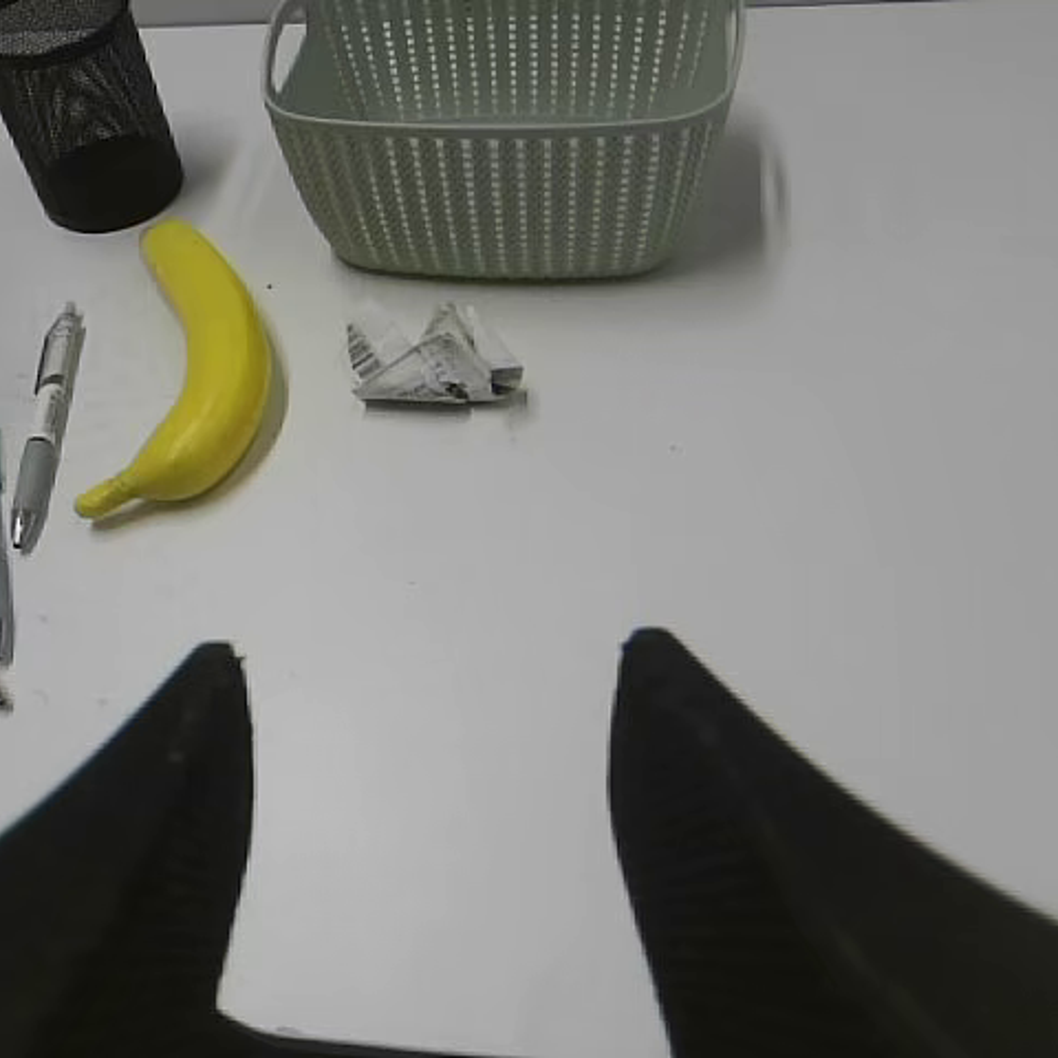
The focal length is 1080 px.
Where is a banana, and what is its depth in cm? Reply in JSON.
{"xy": [210, 424], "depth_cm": 43.6}
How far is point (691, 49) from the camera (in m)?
0.534
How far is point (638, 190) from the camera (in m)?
0.458
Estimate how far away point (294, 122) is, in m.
0.459
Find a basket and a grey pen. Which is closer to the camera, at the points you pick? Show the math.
Basket: pixel (466, 137), depth ≈ 44.1 cm
Grey pen: pixel (58, 362), depth ≈ 50.1 cm
Depths: 44.1 < 50.1
Closer to the camera: basket
